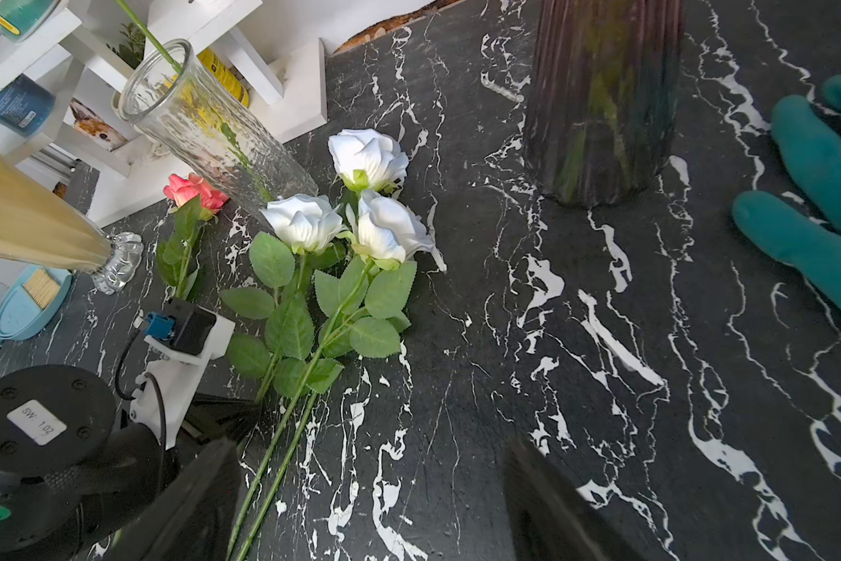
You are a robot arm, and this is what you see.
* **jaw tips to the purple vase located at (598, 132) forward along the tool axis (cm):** 18.5
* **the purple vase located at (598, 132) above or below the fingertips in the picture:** above
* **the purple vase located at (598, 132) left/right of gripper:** right
